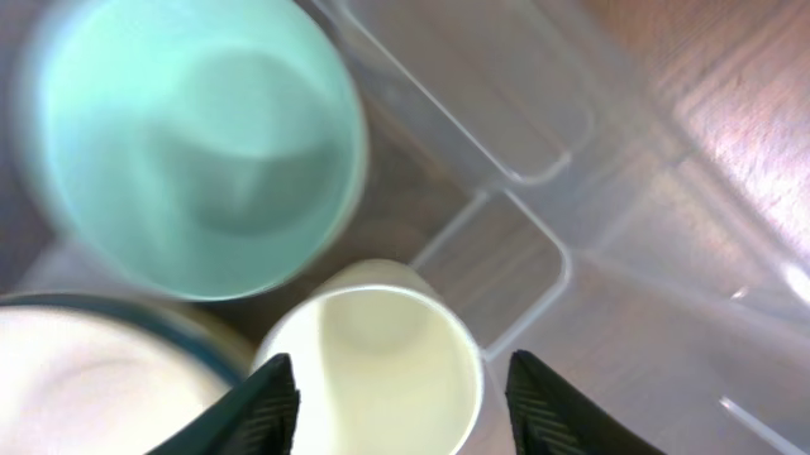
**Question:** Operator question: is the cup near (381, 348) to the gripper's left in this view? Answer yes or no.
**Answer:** Yes

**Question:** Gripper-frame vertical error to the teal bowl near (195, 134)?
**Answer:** Up by 0.027 m

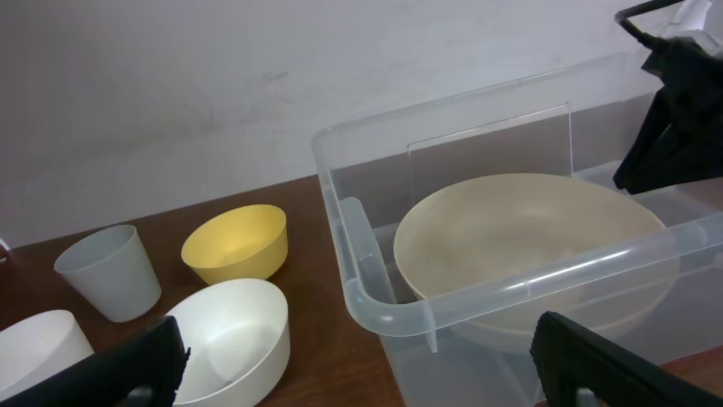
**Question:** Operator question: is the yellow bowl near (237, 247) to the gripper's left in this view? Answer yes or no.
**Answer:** Yes

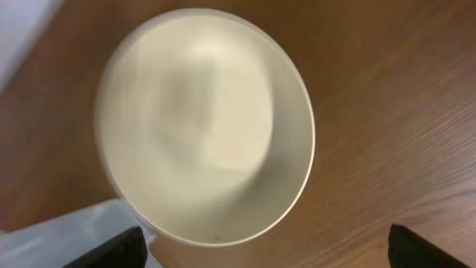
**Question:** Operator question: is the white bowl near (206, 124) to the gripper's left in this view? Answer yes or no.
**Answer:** Yes

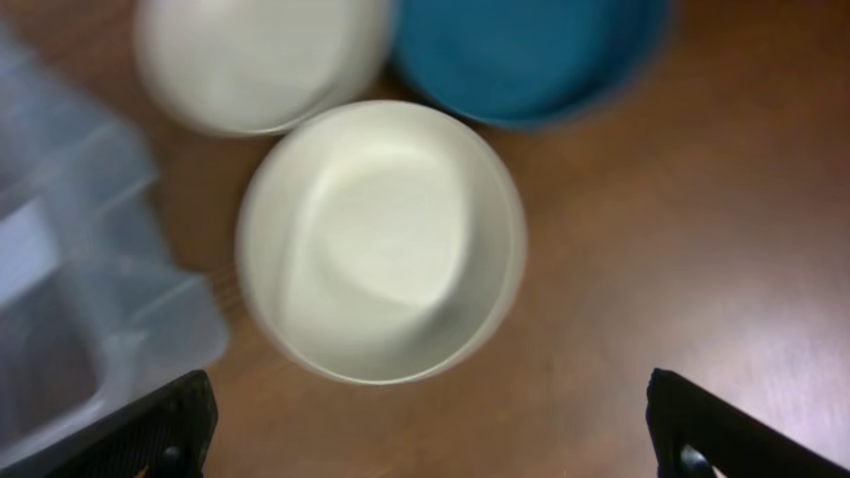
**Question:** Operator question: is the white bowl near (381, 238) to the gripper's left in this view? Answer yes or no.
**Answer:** Yes

